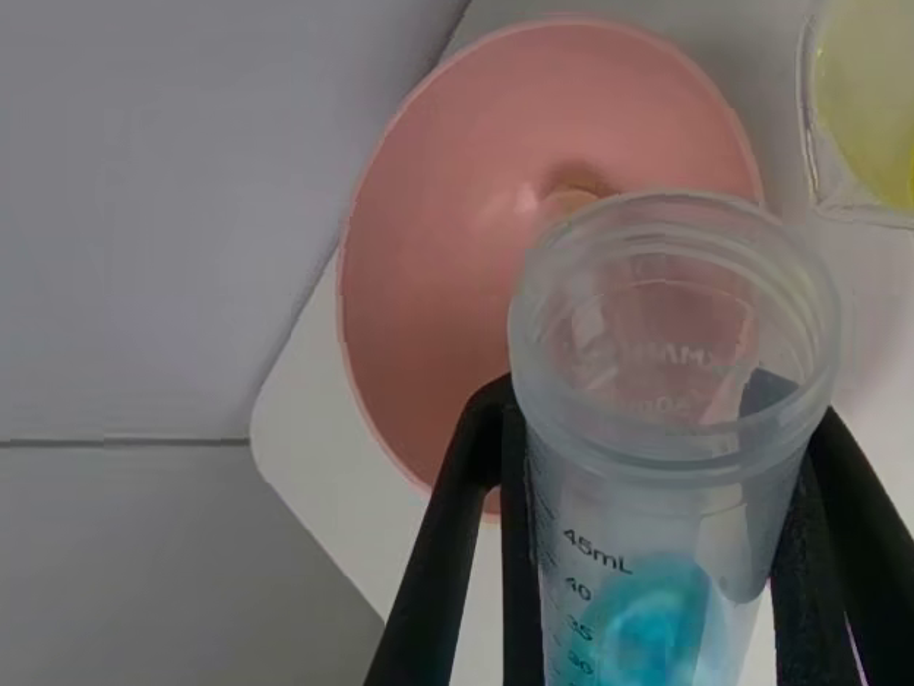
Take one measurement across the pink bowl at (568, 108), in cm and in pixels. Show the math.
Actual size ≈ 14.2 cm
Edges: (345, 355), (685, 57)
Size in the image = √((685 − 345)² + (355 − 57)²) = 452 px
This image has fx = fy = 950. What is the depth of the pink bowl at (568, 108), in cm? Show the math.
Distance from the camera = focal length × actual size ÷ size in the image = 950 × 14.2 ÷ 452 = 29.8 cm
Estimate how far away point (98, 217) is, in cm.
32.2
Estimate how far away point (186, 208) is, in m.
0.347
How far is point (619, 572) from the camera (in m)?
0.109
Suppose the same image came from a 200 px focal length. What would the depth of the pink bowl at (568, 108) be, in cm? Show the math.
Distance from the camera = focal length × actual size ÷ size in the image = 200 × 14.2 ÷ 452 = 6.3 cm
